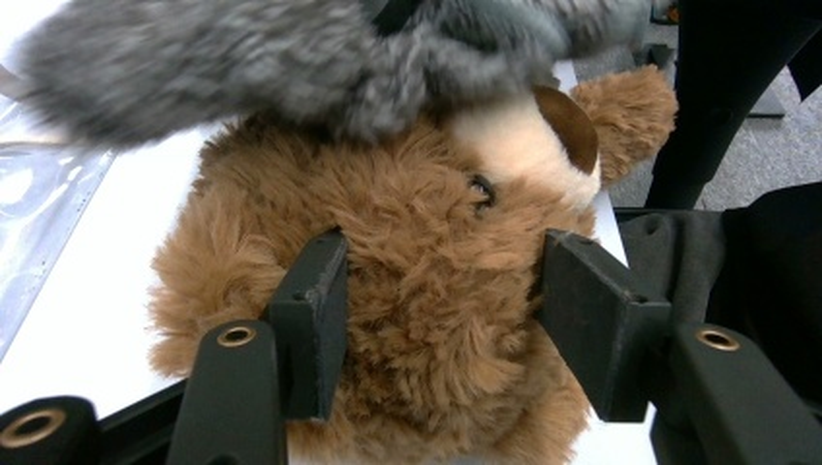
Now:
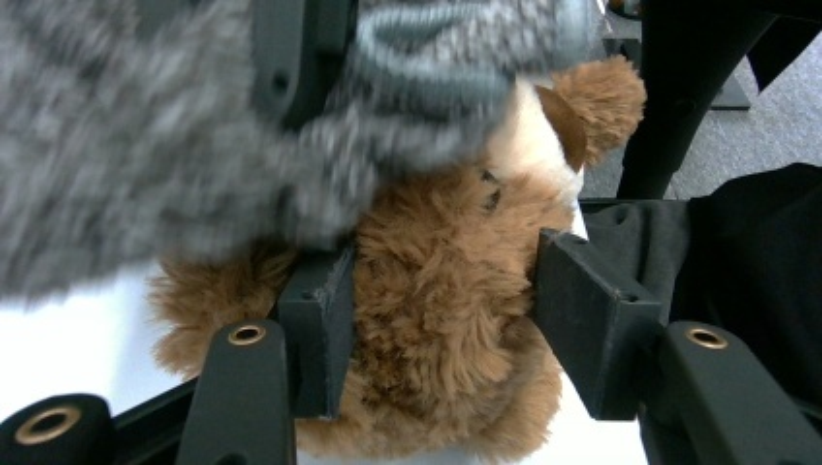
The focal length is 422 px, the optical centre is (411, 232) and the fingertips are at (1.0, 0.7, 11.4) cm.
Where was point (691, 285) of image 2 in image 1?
[726, 299]
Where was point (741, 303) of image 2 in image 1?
[781, 319]
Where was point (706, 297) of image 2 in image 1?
[743, 311]
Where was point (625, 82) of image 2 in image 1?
[658, 90]
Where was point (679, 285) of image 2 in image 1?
[714, 299]
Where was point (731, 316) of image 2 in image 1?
[770, 331]
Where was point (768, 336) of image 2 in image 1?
[812, 354]
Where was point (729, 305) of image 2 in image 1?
[769, 320]
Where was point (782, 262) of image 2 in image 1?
out of view
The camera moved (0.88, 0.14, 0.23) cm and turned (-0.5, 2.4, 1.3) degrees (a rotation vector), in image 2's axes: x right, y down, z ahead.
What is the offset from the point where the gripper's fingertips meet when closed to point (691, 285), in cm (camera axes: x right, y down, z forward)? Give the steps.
Match in image 1: (726, 299)
Lens distortion: small
Without the rotation = (726, 299) rotated by (0.5, -2.4, -1.3) degrees = (700, 287)
Disparity in x = 700 - 691 = 9 px, too small to triangulate
Estimated depth ≈ 28.9 cm
Right of the camera ≈ 19.4 cm
Down from the camera ≈ 3.7 cm
From the fingertips = (right, down, depth) - fingertips = (19.4, 3.7, 28.9) - (1.0, 0.7, 11.4) = (18.4, 3.0, 17.5) cm
If I closed now, would that point be between the fingertips? no
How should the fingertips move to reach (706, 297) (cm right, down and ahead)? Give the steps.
Match in image 1: (743, 311)
Lens distortion: small, but the shift is too small to rely on once the turn is undone
Estimated depth ≈ 27.3 cm
Right of the camera ≈ 19.3 cm
Down from the camera ≈ 4.2 cm
From the fingertips = (right, down, depth) - fingertips = (19.3, 4.2, 27.3) - (1.0, 0.7, 11.4) = (18.3, 3.5, 15.9) cm
If I closed now, would that point be between the fingertips? no
